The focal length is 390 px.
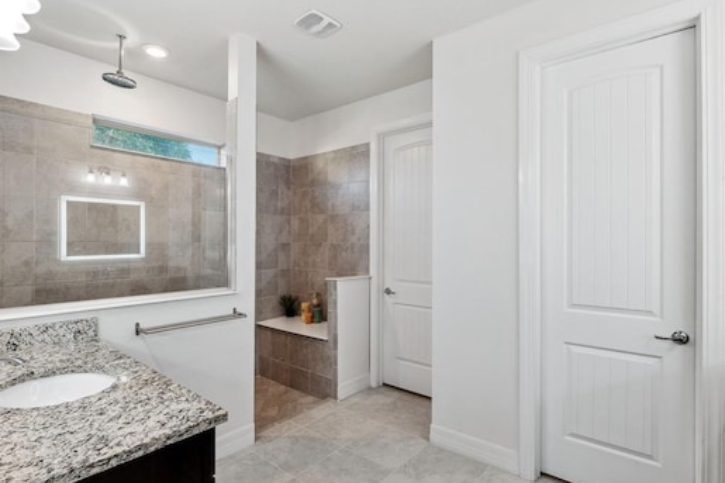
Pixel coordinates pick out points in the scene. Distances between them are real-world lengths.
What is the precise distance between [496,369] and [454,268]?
2.03 feet

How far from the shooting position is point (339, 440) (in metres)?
2.51

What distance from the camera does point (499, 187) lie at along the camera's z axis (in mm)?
2170

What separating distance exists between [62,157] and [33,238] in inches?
20.4

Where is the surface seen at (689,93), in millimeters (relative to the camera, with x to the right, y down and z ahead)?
(1440, -652, 1700)

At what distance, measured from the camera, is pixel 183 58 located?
2.74 metres

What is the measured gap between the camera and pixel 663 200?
1765 mm

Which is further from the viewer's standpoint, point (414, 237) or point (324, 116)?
point (324, 116)

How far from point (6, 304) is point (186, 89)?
207cm

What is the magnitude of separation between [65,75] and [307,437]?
2.91m

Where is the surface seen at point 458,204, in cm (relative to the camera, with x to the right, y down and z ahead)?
(58, -22, 234)

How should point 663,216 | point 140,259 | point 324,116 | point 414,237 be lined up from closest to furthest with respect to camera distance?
point 663,216
point 140,259
point 414,237
point 324,116

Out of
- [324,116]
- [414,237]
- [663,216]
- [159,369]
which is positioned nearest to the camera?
[663,216]

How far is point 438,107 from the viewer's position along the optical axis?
7.96ft

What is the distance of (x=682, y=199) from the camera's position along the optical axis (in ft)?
5.66

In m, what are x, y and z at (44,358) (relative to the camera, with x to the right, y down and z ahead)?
(-1.27, 0.47, 1.55)

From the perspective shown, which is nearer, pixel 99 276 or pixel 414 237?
pixel 99 276

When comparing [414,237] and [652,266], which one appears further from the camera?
[414,237]

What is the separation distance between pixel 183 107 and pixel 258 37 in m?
1.15

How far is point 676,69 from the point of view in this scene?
172cm

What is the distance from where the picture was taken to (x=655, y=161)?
5.85ft

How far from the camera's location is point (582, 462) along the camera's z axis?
6.55 ft

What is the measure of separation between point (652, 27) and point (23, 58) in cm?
351
